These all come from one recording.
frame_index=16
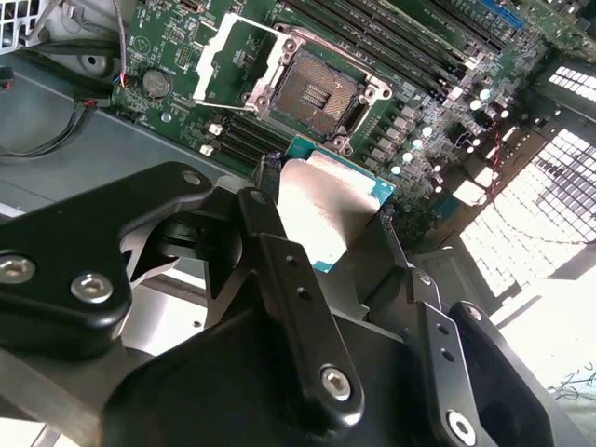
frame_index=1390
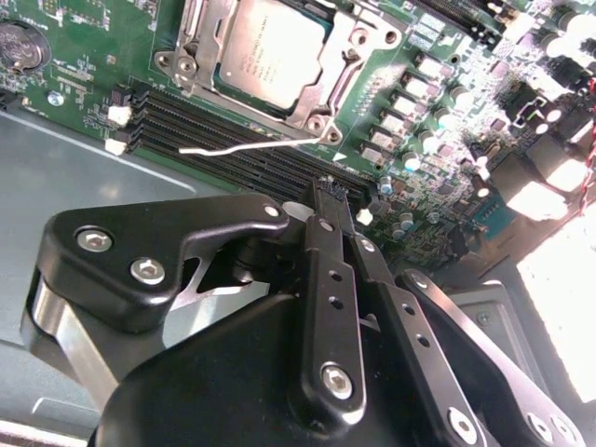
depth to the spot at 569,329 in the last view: 16.1 cm
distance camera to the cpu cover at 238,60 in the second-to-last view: 27.7 cm
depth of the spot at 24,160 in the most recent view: 18.8 cm
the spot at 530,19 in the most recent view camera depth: 14.2 cm
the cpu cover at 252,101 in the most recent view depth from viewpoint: 19.0 cm
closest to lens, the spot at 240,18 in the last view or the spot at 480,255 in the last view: the spot at 240,18 in the last view
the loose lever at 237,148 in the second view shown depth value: 20.6 cm
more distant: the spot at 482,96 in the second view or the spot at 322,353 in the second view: the spot at 482,96 in the second view
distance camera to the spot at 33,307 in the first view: 5.4 cm
